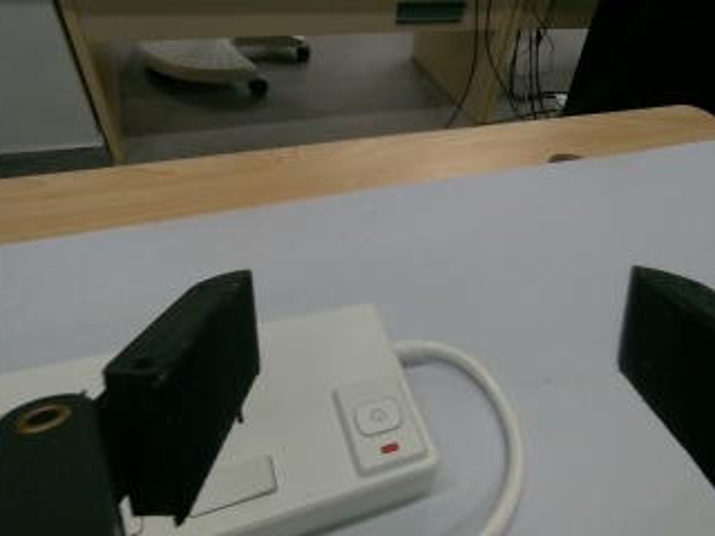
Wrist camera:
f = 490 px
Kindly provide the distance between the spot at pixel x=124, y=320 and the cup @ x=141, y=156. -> not in frame
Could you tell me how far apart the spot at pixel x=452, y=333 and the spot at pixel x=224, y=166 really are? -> ~229mm
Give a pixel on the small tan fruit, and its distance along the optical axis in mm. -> not found
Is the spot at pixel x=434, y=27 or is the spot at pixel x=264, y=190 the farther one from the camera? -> the spot at pixel x=434, y=27
